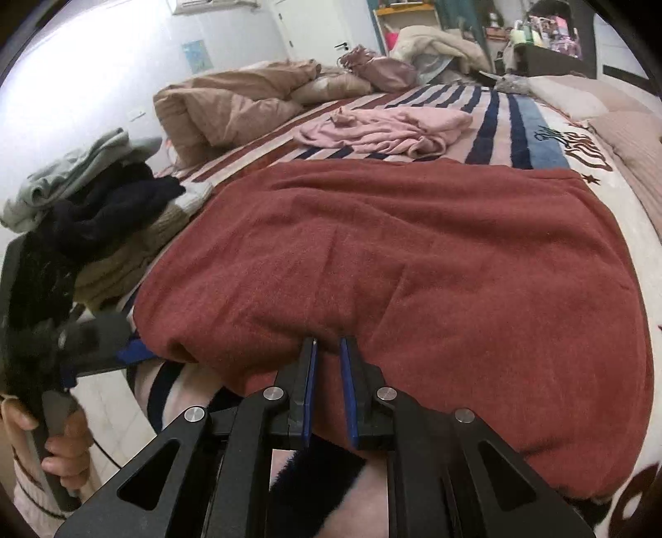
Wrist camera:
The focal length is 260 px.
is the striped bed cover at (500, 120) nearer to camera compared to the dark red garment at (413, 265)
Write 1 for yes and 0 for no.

0

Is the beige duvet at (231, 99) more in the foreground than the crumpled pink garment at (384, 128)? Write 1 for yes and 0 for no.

0

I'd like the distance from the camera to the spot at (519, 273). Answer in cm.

~12.1 centimetres

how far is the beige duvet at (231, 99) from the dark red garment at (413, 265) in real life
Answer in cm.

~72.1 centimetres

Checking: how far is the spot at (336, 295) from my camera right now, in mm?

~130 millimetres

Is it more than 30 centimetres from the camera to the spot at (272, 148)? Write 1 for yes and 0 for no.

1

